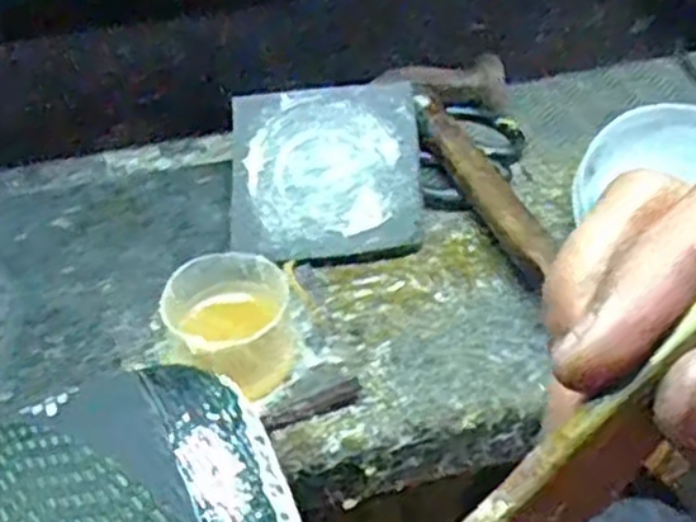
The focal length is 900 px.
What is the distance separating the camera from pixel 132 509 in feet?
0.549

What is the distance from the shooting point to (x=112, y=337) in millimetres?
510

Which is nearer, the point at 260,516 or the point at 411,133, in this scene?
the point at 260,516

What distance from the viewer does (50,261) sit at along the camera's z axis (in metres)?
0.565

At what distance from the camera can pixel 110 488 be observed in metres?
0.170

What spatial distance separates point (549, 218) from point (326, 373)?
0.600ft

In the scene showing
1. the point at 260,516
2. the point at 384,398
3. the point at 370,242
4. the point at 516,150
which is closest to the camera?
the point at 260,516

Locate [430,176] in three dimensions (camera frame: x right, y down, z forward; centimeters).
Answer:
(5.4, -5.6, 59.7)

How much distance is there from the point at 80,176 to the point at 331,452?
11.11 inches

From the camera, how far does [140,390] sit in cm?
18.8

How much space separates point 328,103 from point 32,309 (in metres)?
0.224

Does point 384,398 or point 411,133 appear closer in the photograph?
point 384,398

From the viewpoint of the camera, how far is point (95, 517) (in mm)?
166

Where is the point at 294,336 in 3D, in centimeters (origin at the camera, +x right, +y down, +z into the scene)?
(-3.0, 4.2, 50.7)

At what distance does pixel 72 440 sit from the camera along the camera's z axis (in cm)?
17.8

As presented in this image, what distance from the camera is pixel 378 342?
1.677ft

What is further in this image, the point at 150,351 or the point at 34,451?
the point at 150,351

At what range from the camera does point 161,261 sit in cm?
54.8

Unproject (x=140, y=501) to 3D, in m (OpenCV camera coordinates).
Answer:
(-0.039, 0.045, 0.168)

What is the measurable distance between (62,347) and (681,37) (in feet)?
1.737

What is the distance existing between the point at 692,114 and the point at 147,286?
14.05 inches

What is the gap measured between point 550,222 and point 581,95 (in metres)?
0.149

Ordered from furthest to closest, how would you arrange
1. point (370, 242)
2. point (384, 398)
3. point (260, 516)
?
point (370, 242)
point (384, 398)
point (260, 516)
